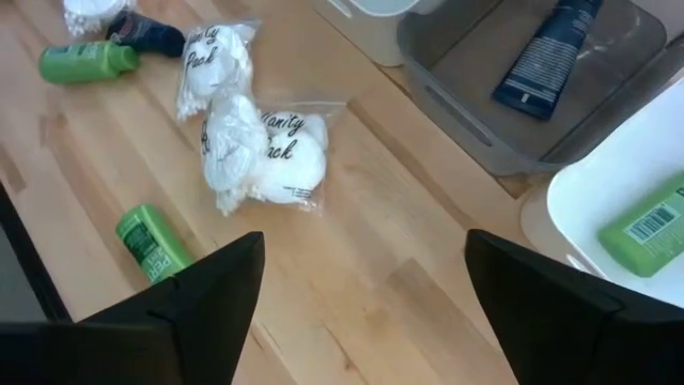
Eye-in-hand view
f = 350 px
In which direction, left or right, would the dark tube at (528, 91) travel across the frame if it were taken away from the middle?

right

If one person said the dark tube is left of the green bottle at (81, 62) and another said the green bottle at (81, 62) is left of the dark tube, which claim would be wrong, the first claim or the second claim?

the first claim

